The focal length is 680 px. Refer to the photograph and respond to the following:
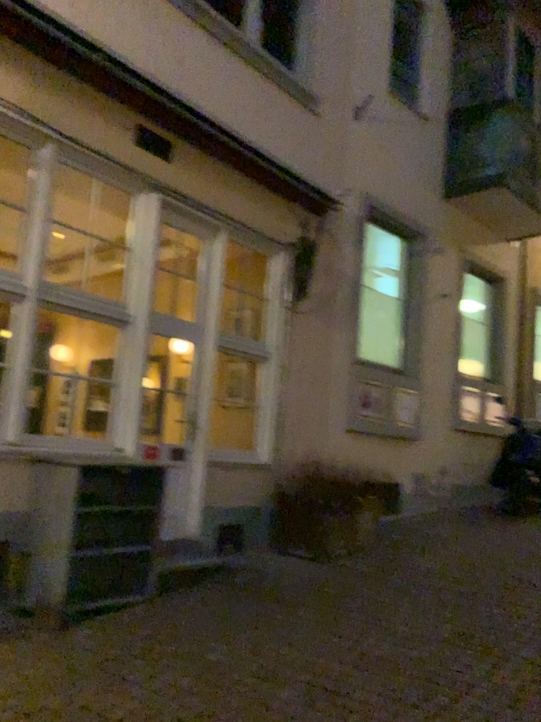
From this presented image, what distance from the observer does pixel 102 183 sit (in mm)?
4803

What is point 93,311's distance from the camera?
462 cm

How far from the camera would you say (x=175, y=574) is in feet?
15.6

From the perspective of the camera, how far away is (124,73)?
4434 mm

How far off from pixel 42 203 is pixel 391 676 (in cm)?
345

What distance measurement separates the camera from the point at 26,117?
4154 millimetres

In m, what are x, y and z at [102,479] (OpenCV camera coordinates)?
(-1.11, 0.79, 4.49)

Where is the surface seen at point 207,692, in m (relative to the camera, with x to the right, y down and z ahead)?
(-0.28, 1.49, 3.04)

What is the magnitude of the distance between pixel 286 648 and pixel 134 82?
364 cm

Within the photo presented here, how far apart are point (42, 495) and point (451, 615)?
2587 mm

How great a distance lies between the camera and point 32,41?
4081mm

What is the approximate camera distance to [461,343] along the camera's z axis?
419cm

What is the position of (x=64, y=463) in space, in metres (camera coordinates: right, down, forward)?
(-1.25, 0.62, 4.09)

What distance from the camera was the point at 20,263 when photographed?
425cm

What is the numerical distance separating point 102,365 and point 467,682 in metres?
3.00

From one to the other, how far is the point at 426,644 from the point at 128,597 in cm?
188

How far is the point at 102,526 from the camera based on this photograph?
4512mm
